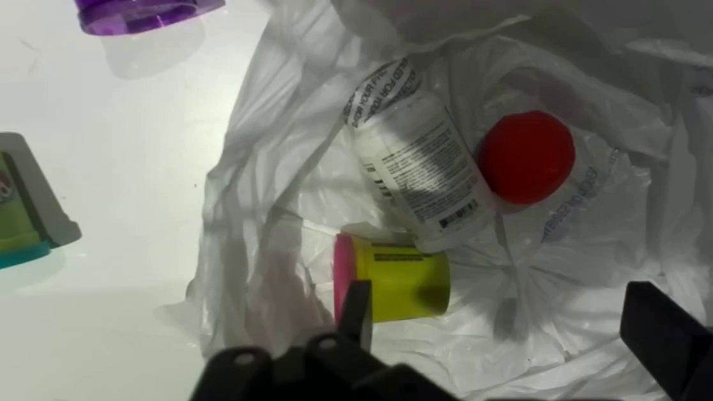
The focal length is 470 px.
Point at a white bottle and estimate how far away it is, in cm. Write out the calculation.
Pixel: (410, 147)
Endpoints: (370, 76), (463, 241)
Apparent size = √((463 - 370)² + (241 - 76)²) = 189 px
Real size ≈ 8.0 cm
Depth = focal length · real size / apparent size = 470 · 8.0 / 189 = 19.9 cm
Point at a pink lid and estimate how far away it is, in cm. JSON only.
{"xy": [345, 267], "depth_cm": 21.8}
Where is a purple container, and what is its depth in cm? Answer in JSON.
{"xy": [135, 21], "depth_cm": 20.8}
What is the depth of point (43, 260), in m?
0.253
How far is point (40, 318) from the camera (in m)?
0.263
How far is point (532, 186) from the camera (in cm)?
21.2
